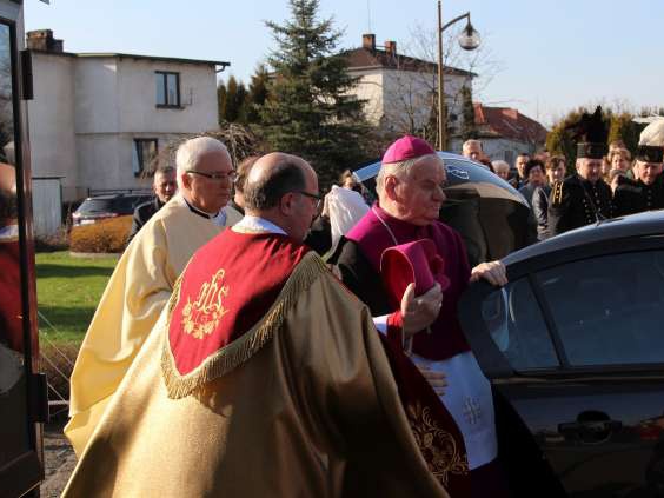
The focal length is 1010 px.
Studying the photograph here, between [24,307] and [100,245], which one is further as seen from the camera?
[100,245]

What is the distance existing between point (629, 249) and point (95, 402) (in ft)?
9.80

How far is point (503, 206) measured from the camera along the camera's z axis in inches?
317

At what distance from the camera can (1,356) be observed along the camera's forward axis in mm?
3526

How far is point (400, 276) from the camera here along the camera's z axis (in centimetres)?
355

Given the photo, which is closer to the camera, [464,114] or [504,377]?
[504,377]

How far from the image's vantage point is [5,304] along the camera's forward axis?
3.52 meters

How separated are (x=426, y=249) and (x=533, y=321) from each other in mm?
520

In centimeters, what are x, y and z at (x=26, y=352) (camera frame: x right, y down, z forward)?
(-110, 37, 362)

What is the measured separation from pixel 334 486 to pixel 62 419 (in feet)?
17.3

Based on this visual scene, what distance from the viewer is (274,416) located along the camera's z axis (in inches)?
120

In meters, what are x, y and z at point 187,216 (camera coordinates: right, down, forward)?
(-0.80, -0.18, 5.64)

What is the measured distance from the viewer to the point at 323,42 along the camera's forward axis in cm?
4134

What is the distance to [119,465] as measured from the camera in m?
3.43

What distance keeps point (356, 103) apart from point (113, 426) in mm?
37884

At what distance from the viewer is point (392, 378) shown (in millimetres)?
3133

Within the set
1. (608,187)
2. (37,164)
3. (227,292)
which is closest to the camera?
(227,292)

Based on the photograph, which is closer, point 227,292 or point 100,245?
point 227,292

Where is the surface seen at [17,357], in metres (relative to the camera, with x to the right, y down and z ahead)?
(-1.12, 0.39, 3.59)

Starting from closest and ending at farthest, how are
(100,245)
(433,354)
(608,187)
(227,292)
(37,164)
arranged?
(227,292) < (433,354) < (608,187) < (100,245) < (37,164)

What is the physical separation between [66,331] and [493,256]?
19.7ft

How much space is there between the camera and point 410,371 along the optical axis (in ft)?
10.8

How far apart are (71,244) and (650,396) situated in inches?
975
